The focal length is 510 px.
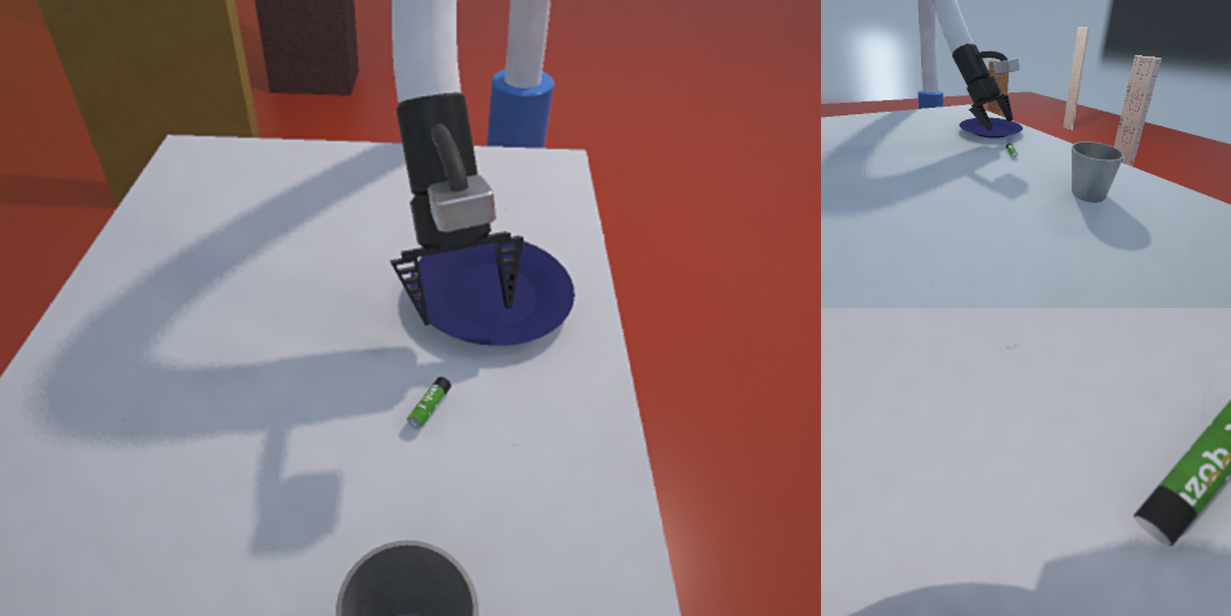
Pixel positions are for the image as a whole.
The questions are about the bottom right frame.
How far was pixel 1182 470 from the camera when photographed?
0.476ft

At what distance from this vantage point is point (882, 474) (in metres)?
0.172

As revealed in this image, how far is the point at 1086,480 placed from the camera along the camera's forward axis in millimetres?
161

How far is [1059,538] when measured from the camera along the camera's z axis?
0.515 feet
